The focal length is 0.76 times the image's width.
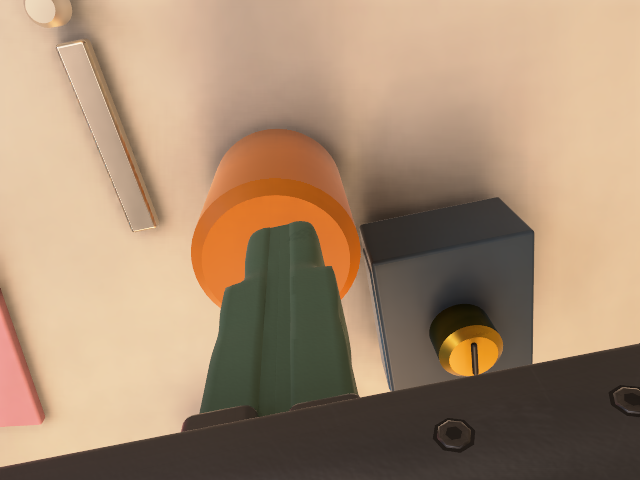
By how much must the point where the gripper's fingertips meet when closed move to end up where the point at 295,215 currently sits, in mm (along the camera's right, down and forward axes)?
(1, -13, 37)

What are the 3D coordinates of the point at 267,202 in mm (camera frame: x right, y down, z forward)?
(-20, -14, 186)

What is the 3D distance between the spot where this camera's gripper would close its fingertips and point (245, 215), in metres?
0.04

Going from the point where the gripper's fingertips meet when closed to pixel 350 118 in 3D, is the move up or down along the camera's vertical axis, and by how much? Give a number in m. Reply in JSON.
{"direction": "up", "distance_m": 0.068}

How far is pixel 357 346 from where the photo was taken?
12.96 inches

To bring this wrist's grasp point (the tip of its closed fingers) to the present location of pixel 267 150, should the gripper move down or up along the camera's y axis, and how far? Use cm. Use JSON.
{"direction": "up", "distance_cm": 4.4}

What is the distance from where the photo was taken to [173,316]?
30.8 cm

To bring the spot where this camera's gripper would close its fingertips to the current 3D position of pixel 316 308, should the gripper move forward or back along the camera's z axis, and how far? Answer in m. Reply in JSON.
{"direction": "back", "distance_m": 0.047}

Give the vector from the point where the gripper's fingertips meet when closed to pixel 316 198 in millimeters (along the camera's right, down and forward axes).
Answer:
(9, -20, 37)

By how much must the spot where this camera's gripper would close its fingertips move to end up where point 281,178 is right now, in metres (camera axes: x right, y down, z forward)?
(-0.005, -0.027, 0.035)

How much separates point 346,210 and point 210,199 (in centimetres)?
5.5

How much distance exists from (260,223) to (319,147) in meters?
0.08

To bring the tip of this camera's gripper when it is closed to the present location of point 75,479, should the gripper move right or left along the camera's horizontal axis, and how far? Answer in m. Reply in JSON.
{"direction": "left", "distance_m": 0.021}

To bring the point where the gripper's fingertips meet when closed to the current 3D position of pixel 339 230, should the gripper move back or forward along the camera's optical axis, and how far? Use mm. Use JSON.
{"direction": "forward", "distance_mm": 41}

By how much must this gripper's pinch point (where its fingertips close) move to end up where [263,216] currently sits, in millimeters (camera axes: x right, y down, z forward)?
(-12, -13, 36)

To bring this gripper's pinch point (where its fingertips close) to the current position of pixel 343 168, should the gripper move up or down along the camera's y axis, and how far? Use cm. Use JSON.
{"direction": "up", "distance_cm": 4.4}

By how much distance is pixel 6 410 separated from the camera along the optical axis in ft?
1.06

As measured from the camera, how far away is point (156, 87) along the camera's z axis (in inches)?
9.67

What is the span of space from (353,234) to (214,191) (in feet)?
0.20

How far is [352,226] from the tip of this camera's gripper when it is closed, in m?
0.05
